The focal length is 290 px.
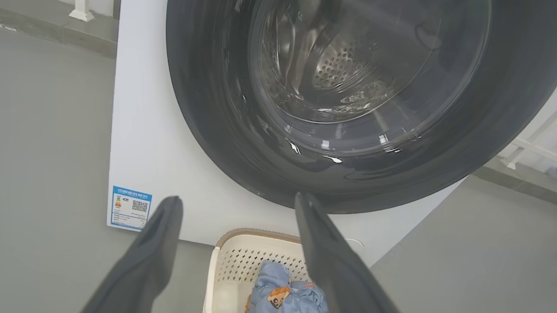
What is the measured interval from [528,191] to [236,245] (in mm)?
1878

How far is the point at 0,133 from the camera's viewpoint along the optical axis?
59.7 cm

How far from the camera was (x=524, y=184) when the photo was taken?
1.674 metres

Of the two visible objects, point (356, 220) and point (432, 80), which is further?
point (356, 220)

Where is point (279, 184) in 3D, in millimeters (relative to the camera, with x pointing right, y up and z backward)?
(1, -44, -445)

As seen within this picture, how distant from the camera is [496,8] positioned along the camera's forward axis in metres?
0.353

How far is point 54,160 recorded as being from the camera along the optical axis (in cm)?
60.2

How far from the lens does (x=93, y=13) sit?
112.8 cm

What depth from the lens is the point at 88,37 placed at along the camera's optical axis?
3.325 feet

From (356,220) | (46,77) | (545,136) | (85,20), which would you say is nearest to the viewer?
(356,220)

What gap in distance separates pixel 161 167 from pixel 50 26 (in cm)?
96.4

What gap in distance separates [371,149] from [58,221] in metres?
0.575

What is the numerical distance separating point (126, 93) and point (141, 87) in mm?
23

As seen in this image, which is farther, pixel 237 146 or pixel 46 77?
pixel 46 77

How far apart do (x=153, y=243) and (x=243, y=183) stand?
0.362 m

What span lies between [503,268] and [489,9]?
3.251 ft

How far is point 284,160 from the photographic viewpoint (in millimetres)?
429

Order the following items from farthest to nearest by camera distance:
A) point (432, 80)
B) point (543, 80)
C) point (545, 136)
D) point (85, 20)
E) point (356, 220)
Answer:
1. point (545, 136)
2. point (85, 20)
3. point (356, 220)
4. point (432, 80)
5. point (543, 80)

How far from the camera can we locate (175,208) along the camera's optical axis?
9.2cm

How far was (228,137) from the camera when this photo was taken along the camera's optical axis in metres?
0.395

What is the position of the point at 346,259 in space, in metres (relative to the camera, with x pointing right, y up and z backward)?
(0.017, -0.026, -0.074)

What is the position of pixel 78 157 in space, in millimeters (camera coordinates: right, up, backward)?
(-470, -2, -637)

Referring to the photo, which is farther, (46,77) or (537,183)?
(537,183)
